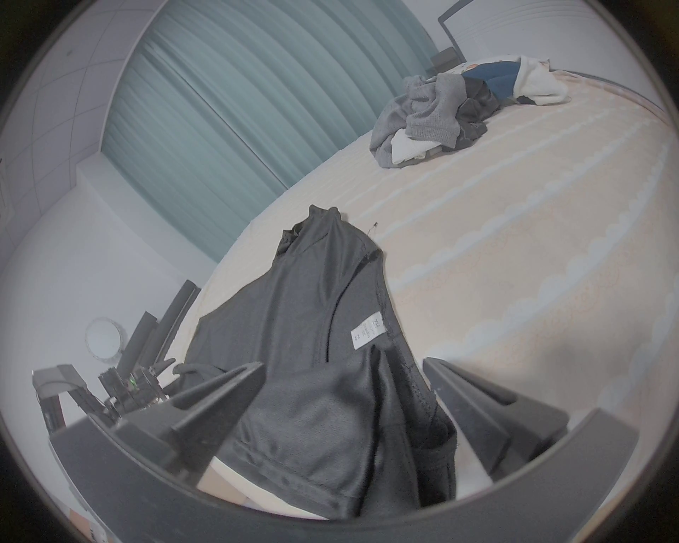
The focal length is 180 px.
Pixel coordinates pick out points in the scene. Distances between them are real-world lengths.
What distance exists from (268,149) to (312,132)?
1.326ft

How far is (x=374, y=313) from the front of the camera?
155mm

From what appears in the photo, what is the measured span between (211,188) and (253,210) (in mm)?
536

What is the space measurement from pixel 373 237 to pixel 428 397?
185mm

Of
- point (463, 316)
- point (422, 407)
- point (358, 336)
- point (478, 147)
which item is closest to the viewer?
point (422, 407)

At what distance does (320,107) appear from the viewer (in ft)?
3.580

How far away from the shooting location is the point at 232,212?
1.810m

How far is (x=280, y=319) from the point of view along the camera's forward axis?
23.6 centimetres

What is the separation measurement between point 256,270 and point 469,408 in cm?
47.7

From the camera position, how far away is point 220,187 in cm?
158.5

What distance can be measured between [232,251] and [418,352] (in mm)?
1247

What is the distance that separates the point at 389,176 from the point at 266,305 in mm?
320

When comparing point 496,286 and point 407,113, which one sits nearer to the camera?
point 496,286

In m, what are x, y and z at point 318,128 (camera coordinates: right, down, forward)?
(-0.157, -1.132, 1.210)

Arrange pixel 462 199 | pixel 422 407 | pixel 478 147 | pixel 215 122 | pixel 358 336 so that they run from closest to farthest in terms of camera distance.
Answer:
pixel 422 407, pixel 358 336, pixel 462 199, pixel 478 147, pixel 215 122

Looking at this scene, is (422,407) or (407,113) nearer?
(422,407)

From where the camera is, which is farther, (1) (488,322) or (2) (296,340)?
(2) (296,340)

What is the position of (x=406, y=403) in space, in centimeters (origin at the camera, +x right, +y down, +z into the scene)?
(4.2, 8.2, 9.4)

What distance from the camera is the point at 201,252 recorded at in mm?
2208

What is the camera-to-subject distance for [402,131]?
0.296 meters

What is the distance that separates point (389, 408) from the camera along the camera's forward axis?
0.089 metres

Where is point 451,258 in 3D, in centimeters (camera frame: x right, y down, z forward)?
(9.8, -1.1, 14.2)

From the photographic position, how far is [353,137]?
49.44 inches
